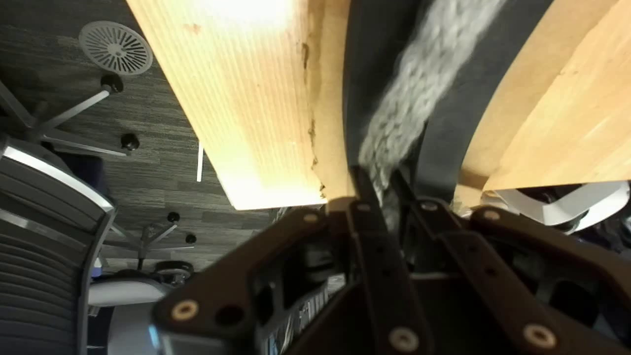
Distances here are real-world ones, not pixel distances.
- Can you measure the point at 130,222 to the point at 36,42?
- 4.9 ft
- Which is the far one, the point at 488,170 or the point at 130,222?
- the point at 130,222
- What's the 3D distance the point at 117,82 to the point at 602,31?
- 5.0 ft
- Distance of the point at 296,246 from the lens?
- 0.3 ft
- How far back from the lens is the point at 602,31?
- 0.7 ft
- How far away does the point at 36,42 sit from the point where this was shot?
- 4.1 ft
